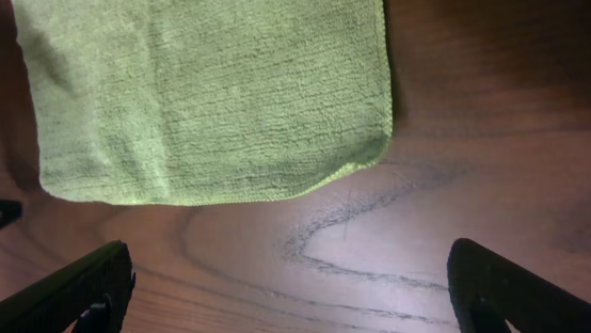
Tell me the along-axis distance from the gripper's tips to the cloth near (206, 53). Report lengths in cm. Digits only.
14.7

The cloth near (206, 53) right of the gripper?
no

